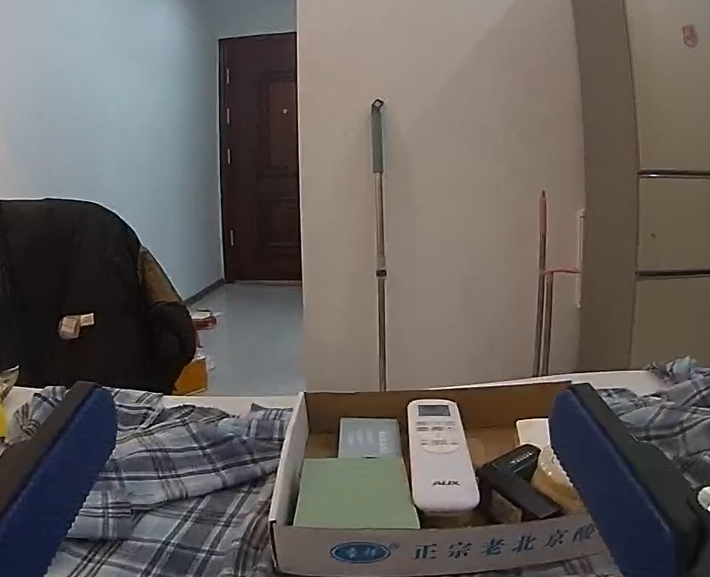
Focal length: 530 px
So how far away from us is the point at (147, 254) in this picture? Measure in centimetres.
143.1 centimetres.
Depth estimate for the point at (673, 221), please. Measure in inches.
44.8 inches.
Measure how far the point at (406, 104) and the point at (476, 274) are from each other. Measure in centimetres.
60.2 centimetres.
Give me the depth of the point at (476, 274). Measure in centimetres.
170.1 centimetres.
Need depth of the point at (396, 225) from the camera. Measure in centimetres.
169.8 centimetres.
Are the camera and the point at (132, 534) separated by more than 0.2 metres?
Yes.
